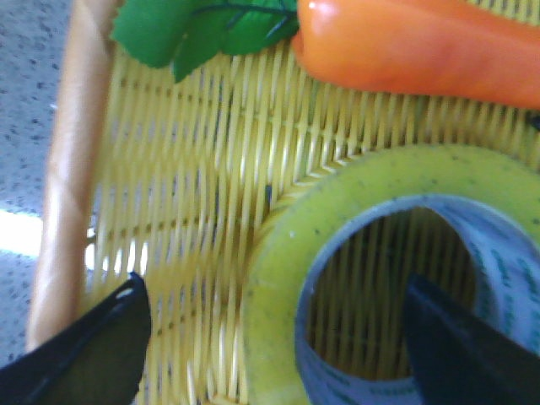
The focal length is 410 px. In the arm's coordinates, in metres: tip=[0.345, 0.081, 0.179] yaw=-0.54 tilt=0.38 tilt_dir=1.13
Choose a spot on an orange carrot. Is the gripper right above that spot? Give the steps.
Orange carrot: at (423, 50)
Where the gripper would land: (276, 302)
Gap right in the image ~ 0.051 m
Gap up in the image ~ 0.078 m
Image right, in the arm's axes = (cos(yaw), sin(yaw)) = (cos(-0.54), sin(-0.54)) = (0.858, -0.514)
Image up, in the arm's axes = (-sin(yaw), cos(yaw)) = (0.514, 0.858)
Move = gap right * image right + gap up * image up = 0.051 * (0.858, -0.514) + 0.078 * (0.514, 0.858) = (0.084, 0.041) m
Goal = tip + move = (0.345, 0.081) + (0.084, 0.041) = (0.429, 0.122) m
Distance to move = sqrt(0.084**2 + 0.041**2) = 0.093 m
Lined up (within 0.02 m)? 0.093 >= 0.02, so no
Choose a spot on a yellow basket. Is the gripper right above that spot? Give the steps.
Yellow basket: at (72, 168)
Where the gripper would land: (276, 302)
Gap right in the image ~ -0.054 m
Gap up in the image ~ 0.040 m
Image right, in the arm's axes = (cos(yaw), sin(yaw)) = (cos(-0.54), sin(-0.54)) = (0.858, -0.514)
Image up, in the arm's axes = (-sin(yaw), cos(yaw)) = (0.514, 0.858)
Move = gap right * image right + gap up * image up = -0.054 * (0.858, -0.514) + 0.040 * (0.514, 0.858) = (-0.026, 0.062) m
Goal = tip + move = (0.345, 0.081) + (-0.026, 0.062) = (0.319, 0.143) m
Distance to move = sqrt((-0.026)**2 + 0.062**2) = 0.067 m
Lined up (within 0.02 m)? 0.067 >= 0.02, so no
